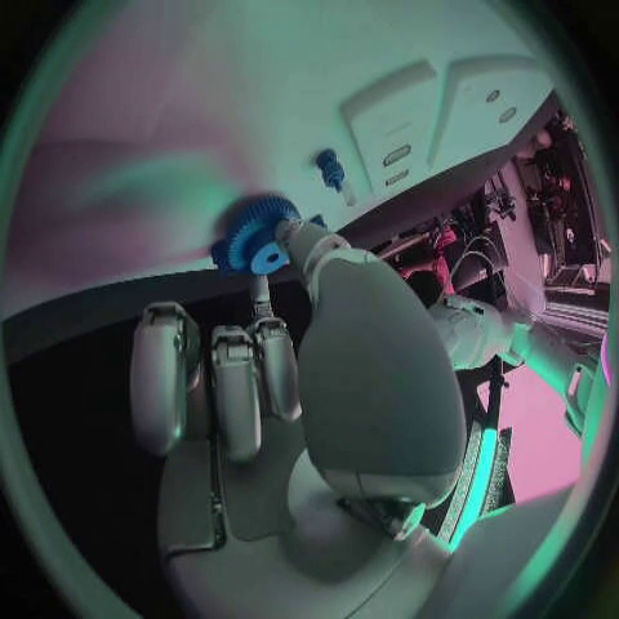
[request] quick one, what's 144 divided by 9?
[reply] 144 divided by 9 is 16.
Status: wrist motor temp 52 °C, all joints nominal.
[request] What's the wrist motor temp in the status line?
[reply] The wrist motor temperature is 52 °C.
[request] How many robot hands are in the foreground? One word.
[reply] One
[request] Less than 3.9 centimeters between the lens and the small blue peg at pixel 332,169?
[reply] No
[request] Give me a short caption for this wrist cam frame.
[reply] Robot hand grasping a part at a table
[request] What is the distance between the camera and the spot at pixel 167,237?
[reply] 9.2 centimeters
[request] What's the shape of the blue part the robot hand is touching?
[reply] It's a round gear with teeth around its rim.
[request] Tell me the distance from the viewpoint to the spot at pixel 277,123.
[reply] 6.2 centimeters
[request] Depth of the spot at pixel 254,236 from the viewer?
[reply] 13.2 centimeters
